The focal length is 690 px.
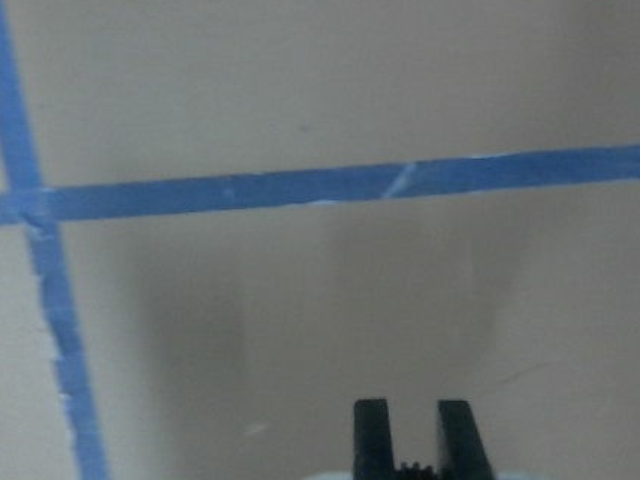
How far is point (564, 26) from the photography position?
0.177 m

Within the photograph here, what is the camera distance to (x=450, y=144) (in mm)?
188

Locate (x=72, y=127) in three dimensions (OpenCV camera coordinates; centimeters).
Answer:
(-6.8, -3.1, 19.3)

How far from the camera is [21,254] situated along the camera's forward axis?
20.5 centimetres

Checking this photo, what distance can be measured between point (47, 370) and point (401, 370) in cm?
10.6

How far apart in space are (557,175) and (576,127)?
14 mm

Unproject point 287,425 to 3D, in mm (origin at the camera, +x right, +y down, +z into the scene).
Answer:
(-10, 56, 216)

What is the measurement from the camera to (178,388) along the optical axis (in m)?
0.214

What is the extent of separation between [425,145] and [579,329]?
7.1 cm

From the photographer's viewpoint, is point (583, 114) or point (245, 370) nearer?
point (583, 114)

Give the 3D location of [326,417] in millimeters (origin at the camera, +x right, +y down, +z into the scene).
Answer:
(2, 54, 214)

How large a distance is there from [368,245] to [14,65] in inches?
4.27

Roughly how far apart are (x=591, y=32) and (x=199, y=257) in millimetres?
124

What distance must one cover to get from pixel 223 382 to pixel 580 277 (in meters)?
0.109

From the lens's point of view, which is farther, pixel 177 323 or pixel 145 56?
pixel 177 323

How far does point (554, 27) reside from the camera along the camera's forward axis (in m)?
0.177

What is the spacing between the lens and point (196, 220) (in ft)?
0.652

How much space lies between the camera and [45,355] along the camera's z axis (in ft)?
0.701

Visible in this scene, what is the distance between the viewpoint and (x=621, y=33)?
6.96 inches

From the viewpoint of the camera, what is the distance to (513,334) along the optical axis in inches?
7.98

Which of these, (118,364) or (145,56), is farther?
(118,364)
